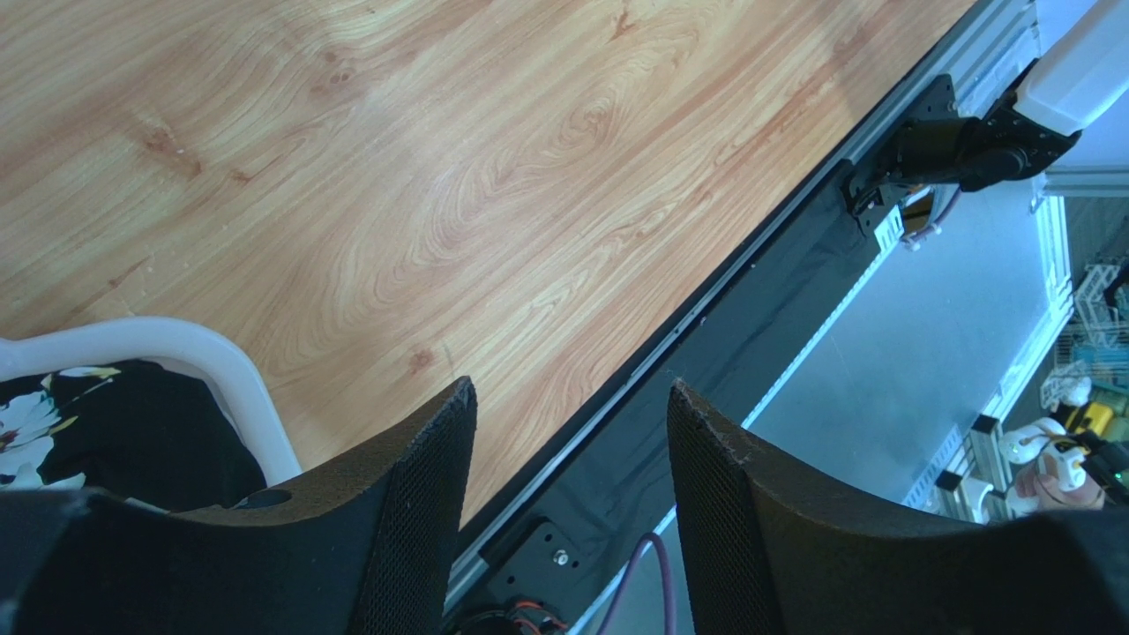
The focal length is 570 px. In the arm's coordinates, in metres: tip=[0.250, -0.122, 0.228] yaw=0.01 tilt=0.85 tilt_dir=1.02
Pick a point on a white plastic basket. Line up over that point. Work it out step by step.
White plastic basket: pixel (186, 347)
Going straight down, the gripper lands at: (375, 293)
Error right in the image ≈ -0.089 m
Error up in the image ≈ 0.000 m
Image right, in the arm's axes = (cos(yaw), sin(yaw)) = (cos(0.01), sin(0.01)) = (1.000, 0.010)
Image up, in the arm's axes = (-sin(yaw), cos(yaw)) = (-0.010, 1.000)
Move = error right * image right + error up * image up = -0.089 * (1.000, 0.010) + 0.000 * (-0.010, 1.000) = (-0.089, -0.001) m
New position = tip + move = (0.250, -0.122) + (-0.089, -0.001) = (0.161, -0.123) m
Length of the move = sqrt((-0.089)^2 + (-0.001)^2) = 0.089 m
Lined up to begin with (within 0.02 m)? 0.089 >= 0.02, so no
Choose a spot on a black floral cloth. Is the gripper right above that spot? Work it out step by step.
Black floral cloth: pixel (119, 429)
Going straight down, the gripper lands at: (375, 293)
Error right in the image ≈ -0.106 m
Error up in the image ≈ -0.019 m
Image right, in the arm's axes = (cos(yaw), sin(yaw)) = (cos(0.01), sin(0.01)) = (1.000, 0.010)
Image up, in the arm's axes = (-sin(yaw), cos(yaw)) = (-0.010, 1.000)
Move = error right * image right + error up * image up = -0.106 * (1.000, 0.010) + (-0.019) * (-0.010, 1.000) = (-0.106, -0.020) m
New position = tip + move = (0.250, -0.122) + (-0.106, -0.020) = (0.144, -0.142) m
Length of the move = sqrt((-0.106)^2 + (-0.020)^2) = 0.108 m
Lined up (within 0.02 m)? 0.108 >= 0.02, so no
